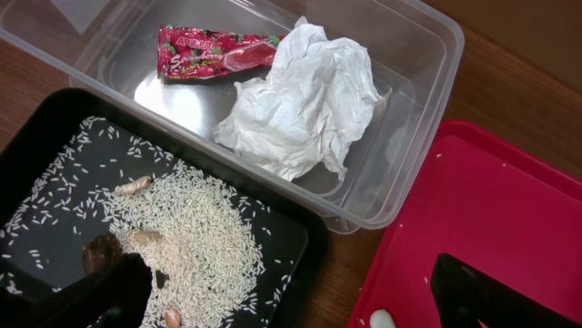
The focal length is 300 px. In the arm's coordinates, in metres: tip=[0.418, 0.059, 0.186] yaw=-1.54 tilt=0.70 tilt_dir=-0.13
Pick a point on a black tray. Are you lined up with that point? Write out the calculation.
Black tray: at (296, 245)
Going straight down, the gripper lands at: (263, 245)
Gap right in the picture ≈ 0.031 m
Gap up in the picture ≈ 0.001 m
Picture right, in the arm's axes = (cos(yaw), sin(yaw)) = (cos(-1.54), sin(-1.54)) = (0.031, -1.000)
Picture up, in the arm's axes = (-sin(yaw), cos(yaw)) = (1.000, 0.031)
Move = gap right × picture right + gap up × picture up = 0.031 × (0.031, -1.000) + 0.001 × (1.000, 0.031) = (0.002, -0.031) m
Goal = tip + move = (0.418, 0.059) + (0.002, -0.031) = (0.420, 0.028) m
Distance to move = √(0.002² + (-0.031)²) = 0.031 m
Lined up (within 0.02 m)? 0.031 ≥ 0.02, so no
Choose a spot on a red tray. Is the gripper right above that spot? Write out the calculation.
Red tray: at (492, 212)
Going straight down, the gripper lands at: (263, 245)
Gap right in the picture ≈ 0.248 m
Gap up in the picture ≈ 0.035 m
Picture right, in the arm's axes = (cos(yaw), sin(yaw)) = (cos(-1.54), sin(-1.54)) = (0.031, -1.000)
Picture up, in the arm's axes = (-sin(yaw), cos(yaw)) = (1.000, 0.031)
Move = gap right × picture right + gap up × picture up = 0.248 × (0.031, -1.000) + 0.035 × (1.000, 0.031) = (0.043, -0.247) m
Goal = tip + move = (0.418, 0.059) + (0.043, -0.247) = (0.461, -0.188) m
Distance to move = √(0.043² + (-0.247)²) = 0.251 m
Lined up (within 0.02 m)? 0.251 ≥ 0.02, so no
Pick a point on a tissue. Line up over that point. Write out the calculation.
Tissue: at (297, 118)
Going straight down, the gripper lands at: (263, 245)
Gap right in the picture ≈ 0.025 m
Gap up in the picture ≈ 0.112 m
Picture right, in the arm's axes = (cos(yaw), sin(yaw)) = (cos(-1.54), sin(-1.54)) = (0.031, -1.000)
Picture up, in the arm's axes = (-sin(yaw), cos(yaw)) = (1.000, 0.031)
Move = gap right × picture right + gap up × picture up = 0.025 × (0.031, -1.000) + 0.112 × (1.000, 0.031) = (0.113, -0.022) m
Goal = tip + move = (0.418, 0.059) + (0.113, -0.022) = (0.531, 0.037) m
Distance to move = √(0.113² + (-0.022)²) = 0.115 m
Already lined up (within 0.02 m)? 0.115 ≥ 0.02, so no
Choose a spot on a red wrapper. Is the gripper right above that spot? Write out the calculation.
Red wrapper: at (201, 54)
Going straight down, the gripper lands at: (263, 245)
Gap right in the picture ≈ -0.070 m
Gap up in the picture ≈ 0.190 m
Picture right, in the arm's axes = (cos(yaw), sin(yaw)) = (cos(-1.54), sin(-1.54)) = (0.031, -1.000)
Picture up, in the arm's axes = (-sin(yaw), cos(yaw)) = (1.000, 0.031)
Move = gap right × picture right + gap up × picture up = -0.070 × (0.031, -1.000) + 0.190 × (1.000, 0.031) = (0.188, 0.076) m
Goal = tip + move = (0.418, 0.059) + (0.188, 0.076) = (0.606, 0.135) m
Distance to move = √(0.188² + 0.076²) = 0.203 m
Lined up (within 0.02 m)? 0.203 ≥ 0.02, so no
